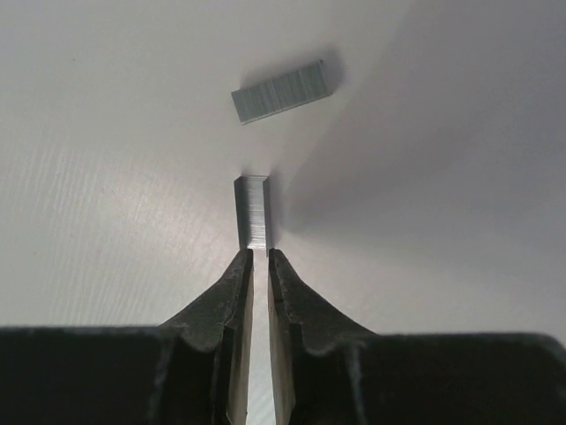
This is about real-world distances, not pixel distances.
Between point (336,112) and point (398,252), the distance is 5.9cm.
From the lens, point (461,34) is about 12.2cm away.
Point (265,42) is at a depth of 13.7cm.
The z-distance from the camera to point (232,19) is 13.7cm.
